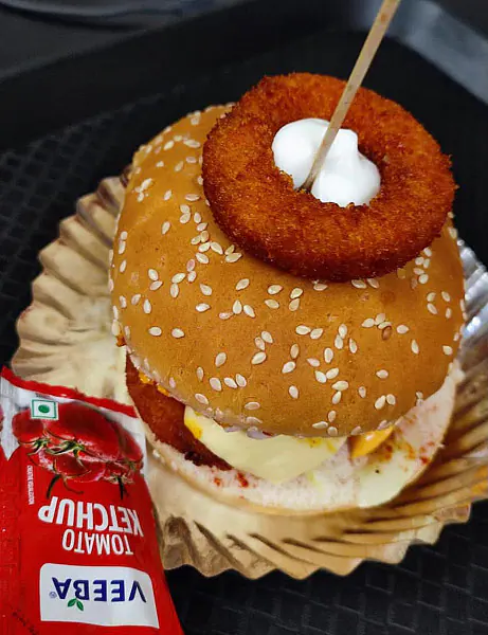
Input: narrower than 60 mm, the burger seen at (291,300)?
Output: No.
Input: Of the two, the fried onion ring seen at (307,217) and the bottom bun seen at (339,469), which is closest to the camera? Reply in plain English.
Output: Of the fried onion ring seen at (307,217) and the bottom bun seen at (339,469), nearest the camera position is the fried onion ring.
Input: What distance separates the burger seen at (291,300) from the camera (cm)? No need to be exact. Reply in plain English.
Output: From the viewpoint of this photo, the burger seen at (291,300) is 27 cm away.
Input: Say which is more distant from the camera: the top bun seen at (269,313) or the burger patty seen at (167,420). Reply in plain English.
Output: Of the top bun seen at (269,313) and the burger patty seen at (167,420), the one with the larger depth is the burger patty.
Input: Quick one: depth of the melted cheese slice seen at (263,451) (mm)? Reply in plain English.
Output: The range from the camera to the melted cheese slice seen at (263,451) is 303 mm.
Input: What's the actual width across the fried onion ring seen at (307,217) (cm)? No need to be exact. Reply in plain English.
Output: Side to side, the width of the fried onion ring seen at (307,217) is about 7 cm.
